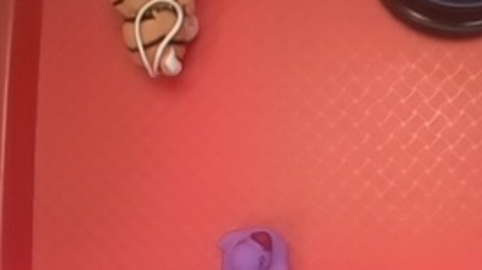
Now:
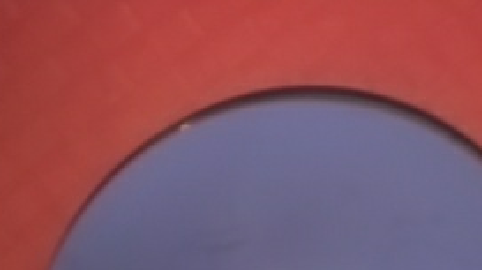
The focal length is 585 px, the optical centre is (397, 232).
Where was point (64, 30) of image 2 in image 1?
out of view
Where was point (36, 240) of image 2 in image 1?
out of view
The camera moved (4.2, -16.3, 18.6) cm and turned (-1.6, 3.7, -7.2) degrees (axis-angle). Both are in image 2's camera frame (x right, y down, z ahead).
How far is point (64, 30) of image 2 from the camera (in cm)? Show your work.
In image 1: out of view, so can't triangulate
Estimated depth ≈ 10.4 cm
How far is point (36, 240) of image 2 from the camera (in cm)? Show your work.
In image 1: out of view, so can't triangulate
Estimated depth ≈ 10.2 cm
